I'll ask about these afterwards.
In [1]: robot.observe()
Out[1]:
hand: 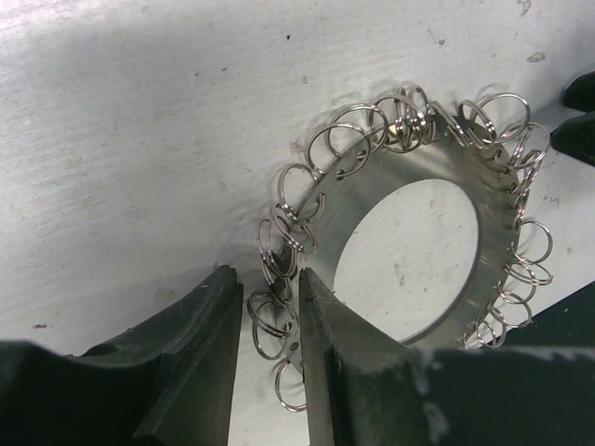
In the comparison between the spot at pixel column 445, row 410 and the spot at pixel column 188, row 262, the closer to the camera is the spot at pixel column 445, row 410.
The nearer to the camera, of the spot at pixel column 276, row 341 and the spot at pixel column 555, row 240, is the spot at pixel column 276, row 341.
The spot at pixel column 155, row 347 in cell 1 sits 73 mm from the camera.
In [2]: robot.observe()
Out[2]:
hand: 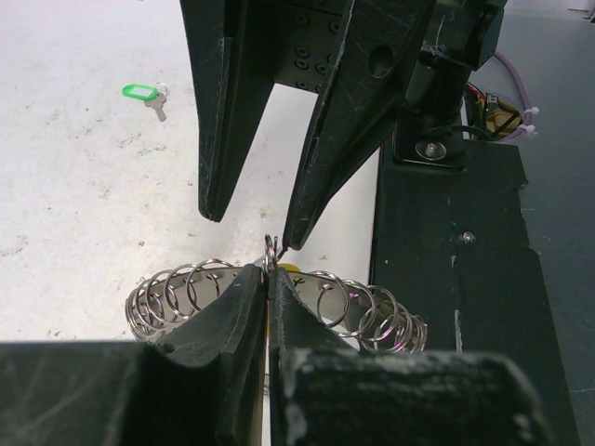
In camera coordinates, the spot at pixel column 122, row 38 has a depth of 561 mm.
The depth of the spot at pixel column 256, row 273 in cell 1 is 156 mm.
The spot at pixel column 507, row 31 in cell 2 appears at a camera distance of 583 mm.
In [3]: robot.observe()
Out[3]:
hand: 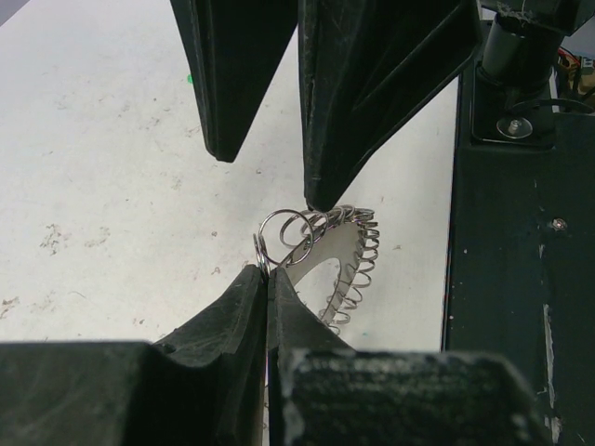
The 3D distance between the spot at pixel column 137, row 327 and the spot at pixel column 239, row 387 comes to 265 mm.
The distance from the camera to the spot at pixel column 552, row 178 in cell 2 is 398 mm.
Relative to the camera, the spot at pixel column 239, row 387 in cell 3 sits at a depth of 76 mm.
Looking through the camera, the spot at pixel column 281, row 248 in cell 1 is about 157 mm away.
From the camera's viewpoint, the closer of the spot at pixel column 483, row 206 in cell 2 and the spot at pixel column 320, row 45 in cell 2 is the spot at pixel column 320, row 45 in cell 2.
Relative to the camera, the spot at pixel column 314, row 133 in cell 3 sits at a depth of 127 mm.
